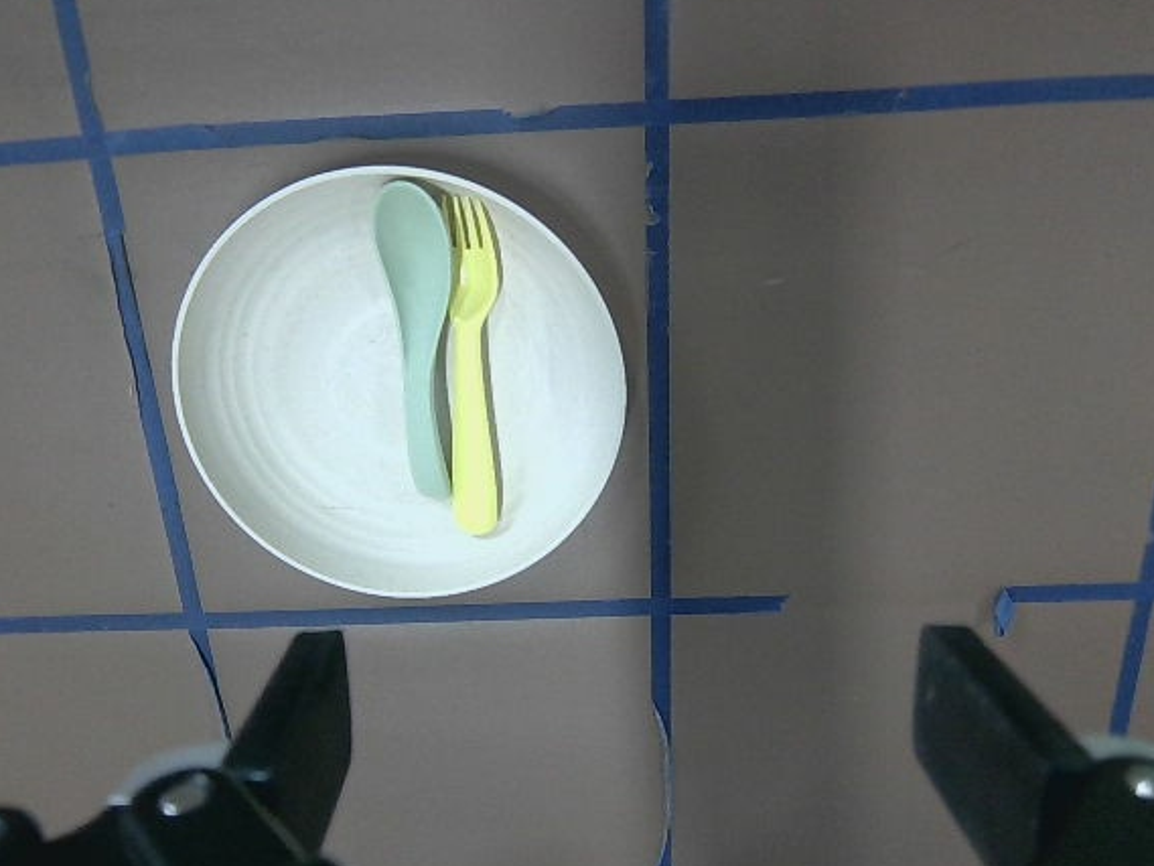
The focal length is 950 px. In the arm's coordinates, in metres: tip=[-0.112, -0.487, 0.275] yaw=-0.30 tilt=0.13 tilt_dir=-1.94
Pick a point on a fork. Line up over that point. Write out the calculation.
Fork: at (475, 493)
Going straight down, the gripper lands at: (607, 308)
Error right in the image: about -0.061 m
Error up in the image: about -0.088 m
Image right, in the arm's axes = (cos(yaw), sin(yaw)) = (cos(-0.30), sin(-0.30)) = (0.955, -0.296)
Image up, in the arm's axes = (-sin(yaw), cos(yaw)) = (0.296, 0.955)
Move = error right * image right + error up * image up = -0.061 * (0.955, -0.296) + (-0.088) * (0.296, 0.955) = (-0.084, -0.066) m
New position = tip + move = (-0.112, -0.487) + (-0.084, -0.066) = (-0.196, -0.553) m
Distance to move = sqrt((-0.084)^2 + (-0.066)^2) = 0.107 m
Lined up to begin with (within 0.02 m)? 0.107 >= 0.02, so no
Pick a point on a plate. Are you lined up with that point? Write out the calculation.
Plate: at (286, 347)
Going straight down, the gripper lands at: (607, 308)
Error right in the image: about -0.146 m
Error up in the image: about -0.021 m
Image right, in the arm's axes = (cos(yaw), sin(yaw)) = (cos(-0.30), sin(-0.30)) = (0.955, -0.296)
Image up, in the arm's axes = (-sin(yaw), cos(yaw)) = (0.296, 0.955)
Move = error right * image right + error up * image up = -0.146 * (0.955, -0.296) + (-0.021) * (0.296, 0.955) = (-0.146, 0.023) m
New position = tip + move = (-0.112, -0.487) + (-0.146, 0.023) = (-0.258, -0.464) m
Distance to move = sqrt((-0.146)^2 + 0.023^2) = 0.148 m
Lined up (within 0.02 m)? 0.148 >= 0.02, so no
